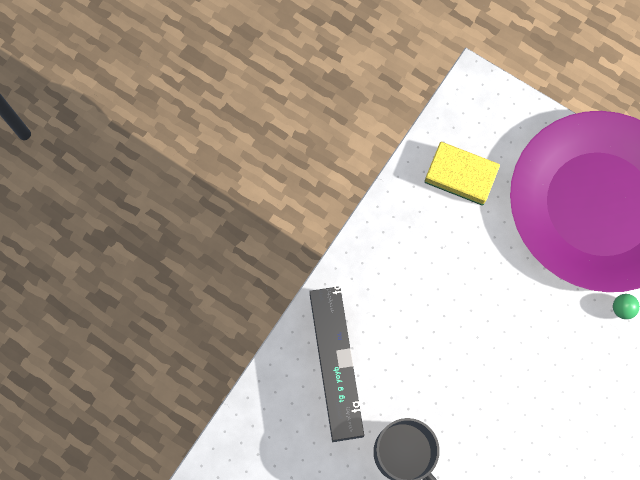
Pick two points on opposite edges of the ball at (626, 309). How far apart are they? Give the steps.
Real size: about 3.4 cm
Endpoints: (626, 294), (626, 319)
Size in pixels = 319 - 294 = 25 px
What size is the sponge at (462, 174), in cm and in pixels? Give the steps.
Real size: about 8.8 cm
Endpoints: (432, 162), (491, 185)
Size in pixels = sqrt((491 - 432)^2 + (185 - 162)^2) = 63 px
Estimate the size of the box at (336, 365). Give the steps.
Real size: about 20.1 cm
Endpoints: (325, 288), (348, 439)
Size in pixels = sqrt((348 - 325)^2 + (439 - 288)^2) = 153 px
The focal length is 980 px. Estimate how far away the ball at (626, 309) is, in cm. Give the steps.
Distance = focal length * real size / size in pixels = 980 * 3.4 / 25 = 133.3 cm
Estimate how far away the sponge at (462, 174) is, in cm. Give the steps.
Distance = focal length * real size / size in pixels = 980 * 8.8 / 63 = 136.9 cm
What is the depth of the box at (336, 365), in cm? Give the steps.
Distance = focal length * real size / size in pixels = 980 * 20.1 / 153 = 128.7 cm
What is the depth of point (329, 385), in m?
1.277
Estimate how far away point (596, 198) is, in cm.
138.6
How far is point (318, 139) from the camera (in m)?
2.118
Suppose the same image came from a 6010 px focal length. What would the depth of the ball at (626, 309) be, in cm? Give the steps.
Distance = focal length * real size / size in pixels = 6010 * 3.4 / 25 = 817.4 cm
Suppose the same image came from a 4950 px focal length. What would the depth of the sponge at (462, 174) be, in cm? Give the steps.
Distance = focal length * real size / size in pixels = 4950 * 8.8 / 63 = 691.4 cm
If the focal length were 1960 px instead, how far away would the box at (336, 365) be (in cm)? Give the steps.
Distance = focal length * real size / size in pixels = 1960 * 20.1 / 153 = 257.5 cm
